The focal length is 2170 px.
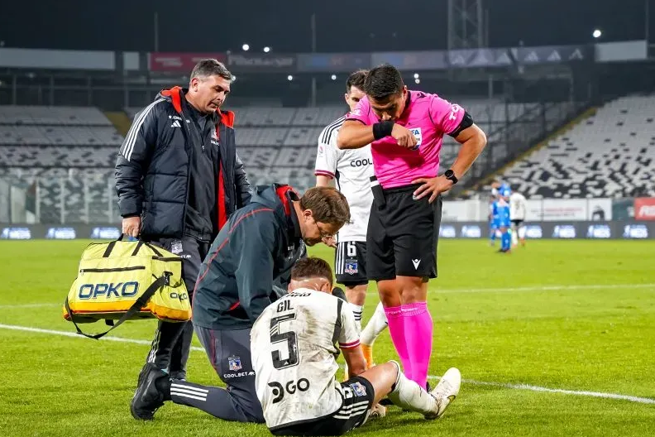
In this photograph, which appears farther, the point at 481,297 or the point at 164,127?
the point at 481,297

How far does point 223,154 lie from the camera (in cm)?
1533

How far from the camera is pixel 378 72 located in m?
13.4

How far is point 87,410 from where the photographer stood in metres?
13.3

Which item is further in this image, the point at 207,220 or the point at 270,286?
the point at 207,220

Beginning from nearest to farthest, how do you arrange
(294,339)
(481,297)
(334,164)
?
(294,339) < (334,164) < (481,297)

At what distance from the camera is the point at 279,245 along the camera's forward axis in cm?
1154

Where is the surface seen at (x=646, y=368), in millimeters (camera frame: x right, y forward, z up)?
(2448, 16660, -1152)

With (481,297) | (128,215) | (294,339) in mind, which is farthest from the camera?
(481,297)

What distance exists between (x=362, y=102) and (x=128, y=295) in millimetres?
2873

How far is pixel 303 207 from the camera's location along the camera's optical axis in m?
11.2

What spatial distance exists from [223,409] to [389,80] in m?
2.34

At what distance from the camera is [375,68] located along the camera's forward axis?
1372cm

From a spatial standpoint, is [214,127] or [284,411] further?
[214,127]

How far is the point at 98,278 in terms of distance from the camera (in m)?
12.7

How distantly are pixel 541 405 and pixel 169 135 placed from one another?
3227mm

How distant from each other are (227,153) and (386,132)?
7.86 ft

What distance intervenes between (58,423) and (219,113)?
351 centimetres

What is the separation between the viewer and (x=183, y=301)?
513 inches

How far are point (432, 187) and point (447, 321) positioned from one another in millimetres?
11320

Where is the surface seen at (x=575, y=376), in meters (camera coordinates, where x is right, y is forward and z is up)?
(1.82, 15.96, -1.16)

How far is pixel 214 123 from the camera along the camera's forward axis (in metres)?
15.2

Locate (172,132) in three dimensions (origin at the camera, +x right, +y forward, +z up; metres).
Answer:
(-1.05, 14.66, 0.58)
